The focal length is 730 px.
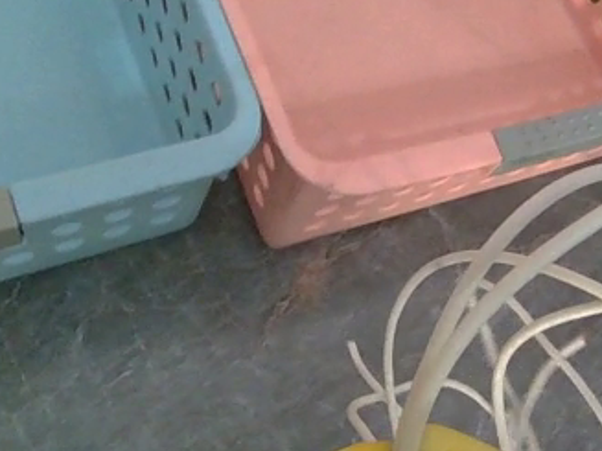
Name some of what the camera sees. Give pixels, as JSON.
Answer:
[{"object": "white cable", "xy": [595, 293]}]

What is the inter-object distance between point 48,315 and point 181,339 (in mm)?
43

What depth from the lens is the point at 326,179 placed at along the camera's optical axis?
0.196 m

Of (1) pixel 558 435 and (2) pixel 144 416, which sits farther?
(1) pixel 558 435

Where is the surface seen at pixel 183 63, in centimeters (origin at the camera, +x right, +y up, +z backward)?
(-3.7, 5.2, -23.6)

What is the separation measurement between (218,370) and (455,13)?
7.78 inches

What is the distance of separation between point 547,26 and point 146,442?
261 mm

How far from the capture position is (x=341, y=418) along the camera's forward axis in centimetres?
25.8

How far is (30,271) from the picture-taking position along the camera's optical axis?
0.249 metres

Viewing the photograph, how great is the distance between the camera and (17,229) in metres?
0.177

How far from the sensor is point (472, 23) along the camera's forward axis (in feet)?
1.098

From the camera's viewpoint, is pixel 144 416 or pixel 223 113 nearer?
pixel 223 113

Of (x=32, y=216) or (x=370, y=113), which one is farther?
(x=370, y=113)

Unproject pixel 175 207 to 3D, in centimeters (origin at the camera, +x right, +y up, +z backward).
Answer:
(-3.9, 0.6, -24.1)

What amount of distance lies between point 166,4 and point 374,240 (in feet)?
0.381

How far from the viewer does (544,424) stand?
27.3 cm

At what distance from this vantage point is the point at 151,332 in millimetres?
255

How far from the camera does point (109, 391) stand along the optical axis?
0.245 meters
